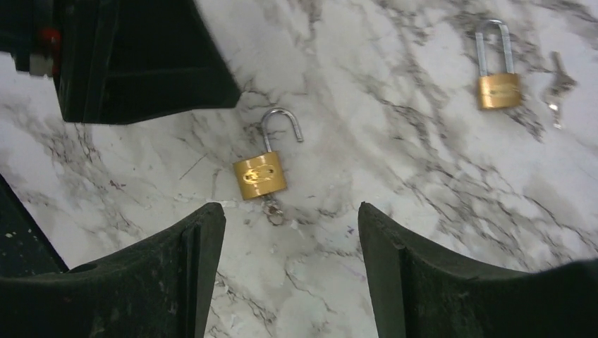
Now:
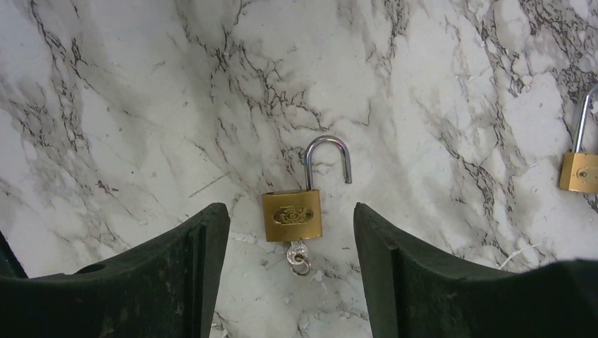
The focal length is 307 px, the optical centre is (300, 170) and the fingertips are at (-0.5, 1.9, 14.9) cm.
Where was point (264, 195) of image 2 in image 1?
[235, 163]
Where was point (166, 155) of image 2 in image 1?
[157, 150]
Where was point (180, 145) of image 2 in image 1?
[166, 140]
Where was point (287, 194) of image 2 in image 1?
[252, 158]
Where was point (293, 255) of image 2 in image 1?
[267, 209]
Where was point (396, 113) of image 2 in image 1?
[328, 80]
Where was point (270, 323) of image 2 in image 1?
[262, 273]
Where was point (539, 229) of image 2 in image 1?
[474, 149]
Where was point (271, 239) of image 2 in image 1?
[246, 198]
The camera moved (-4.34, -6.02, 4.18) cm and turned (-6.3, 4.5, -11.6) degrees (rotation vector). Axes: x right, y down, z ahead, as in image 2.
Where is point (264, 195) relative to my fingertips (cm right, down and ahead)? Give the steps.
Match in image 1: (235, 163)
Lens distortion: small
Without the rotation = (235, 163) rotated by (6.3, -4.5, 11.6) degrees = (215, 113)
Parallax in y = 113 - 195 = -82 px
Pixels from centre = 113 - 170 = -57 px
Depth = (focal length * move down - pixels from centre * move ahead) / parallax = (307 * (-6.02) - (-57) * 4.18) / (-82) = (-1848.14 - (-238.26)) / (-82) = -1609.88 / (-82) = 19.6 cm
Right of the camera = (x - centre x) * depth / focal length = (264 - 300) * 19.6 / 307 = -2.3 cm
Down from the camera = (y - centre y) * depth / focal length = (195 - 170) * 19.6 / 307 = 1.6 cm
From the fingertips = (right, down, depth) - fingertips = (-2.3, 1.6, 19.6) - (-0.5, 1.9, 14.9) = (-1.8, -0.3, 4.7) cm
Between the fingers? no
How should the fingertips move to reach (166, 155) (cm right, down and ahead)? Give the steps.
Match in image 1: (157, 150)
Lens distortion: small
Without the rotation = (157, 150) rotated by (6.3, -4.5, 11.6) degrees = (135, 82)
Parallax in y = 82 - 155 = -73 px
Pixels from centre = 82 - 170 = -88 px
Depth = (focal length * move down - pixels from centre * move ahead) / parallax = (307 * (-6.02) - (-88) * 4.18) / (-73) = (-1848.14 - (-367.84)) / (-73) = -1480.3 / (-73) = 20.3 cm
Right of the camera = (x - centre x) * depth / focal length = (166 - 300) * 20.3 / 307 = -8.9 cm
Down from the camera = (y - centre y) * depth / focal length = (155 - 170) * 20.3 / 307 = -1.0 cm
From the fingertips = (right, down, depth) - fingertips = (-8.9, -1.0, 20.3) - (-0.5, 1.9, 14.9) = (-8.4, -2.9, 5.4) cm
Between the fingers? no
